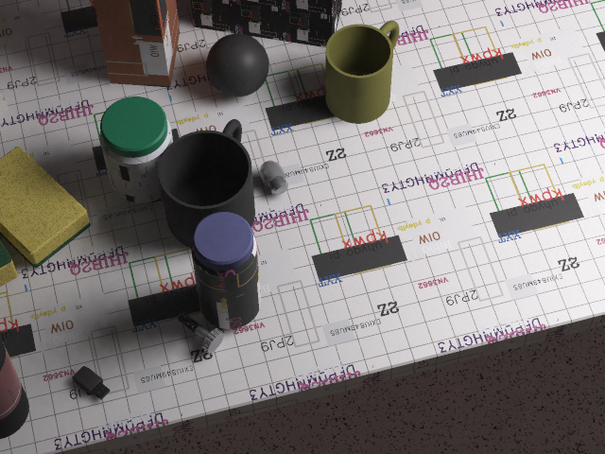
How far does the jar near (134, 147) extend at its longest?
11 centimetres or so.
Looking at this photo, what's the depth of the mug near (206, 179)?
146 centimetres.
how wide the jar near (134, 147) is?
About 7 centimetres across.
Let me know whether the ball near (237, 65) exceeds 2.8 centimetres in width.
Yes
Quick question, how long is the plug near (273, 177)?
4 centimetres or so.
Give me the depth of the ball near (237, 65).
The depth is 147 centimetres.
